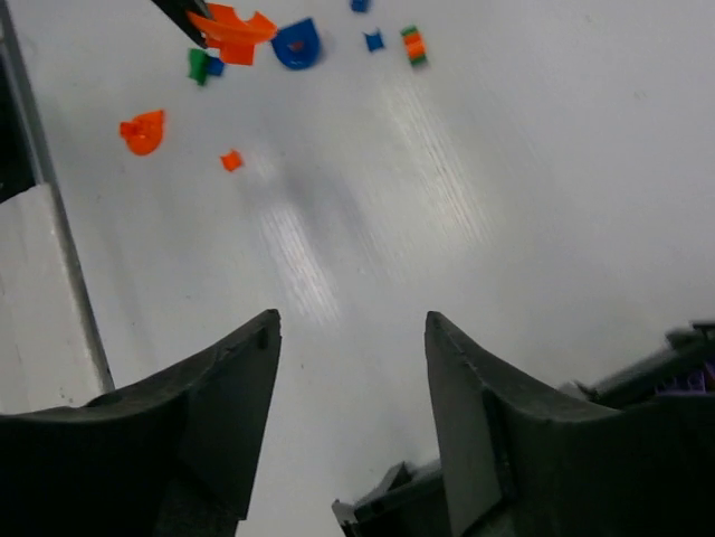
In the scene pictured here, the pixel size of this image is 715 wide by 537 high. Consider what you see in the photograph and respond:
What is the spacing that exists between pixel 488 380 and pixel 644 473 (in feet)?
0.157

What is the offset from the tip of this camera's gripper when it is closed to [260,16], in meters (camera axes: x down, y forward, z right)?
(-0.148, 0.077, -0.050)

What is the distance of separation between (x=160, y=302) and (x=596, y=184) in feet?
1.369

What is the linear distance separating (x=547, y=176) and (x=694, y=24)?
168 mm

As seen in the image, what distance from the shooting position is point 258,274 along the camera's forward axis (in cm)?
41.8

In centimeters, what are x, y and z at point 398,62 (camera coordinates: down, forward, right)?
(-19.2, 41.1, 3.0)

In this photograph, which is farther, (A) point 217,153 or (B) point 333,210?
(A) point 217,153

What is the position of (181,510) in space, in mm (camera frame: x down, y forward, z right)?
(42, 75, -32)

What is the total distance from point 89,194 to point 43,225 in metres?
0.065

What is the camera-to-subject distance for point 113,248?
46.2cm

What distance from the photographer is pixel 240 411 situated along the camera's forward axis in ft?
0.349

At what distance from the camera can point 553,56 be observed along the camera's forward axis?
1.239ft

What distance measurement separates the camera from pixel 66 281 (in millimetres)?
465

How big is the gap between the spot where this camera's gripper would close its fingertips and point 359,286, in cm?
24.4

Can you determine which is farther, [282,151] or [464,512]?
[282,151]

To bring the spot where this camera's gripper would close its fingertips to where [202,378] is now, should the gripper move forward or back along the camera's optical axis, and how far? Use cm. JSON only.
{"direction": "back", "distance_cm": 6.2}

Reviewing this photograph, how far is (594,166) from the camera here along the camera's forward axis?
1.177ft

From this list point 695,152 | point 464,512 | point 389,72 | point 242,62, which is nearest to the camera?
point 464,512

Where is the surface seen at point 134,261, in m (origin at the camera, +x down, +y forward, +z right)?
(-0.005, 0.453, -0.241)

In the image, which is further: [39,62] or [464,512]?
[39,62]

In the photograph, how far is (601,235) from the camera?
35.1cm

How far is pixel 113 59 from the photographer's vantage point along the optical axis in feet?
1.623

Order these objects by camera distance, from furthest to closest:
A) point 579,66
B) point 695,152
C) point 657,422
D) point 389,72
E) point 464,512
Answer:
point 389,72, point 579,66, point 695,152, point 464,512, point 657,422

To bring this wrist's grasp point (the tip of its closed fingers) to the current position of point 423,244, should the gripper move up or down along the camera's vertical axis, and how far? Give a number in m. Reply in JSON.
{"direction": "up", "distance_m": 0.037}

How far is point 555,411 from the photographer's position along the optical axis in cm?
6.6

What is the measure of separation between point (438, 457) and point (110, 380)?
1.098ft

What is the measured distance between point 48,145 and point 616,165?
1.947ft
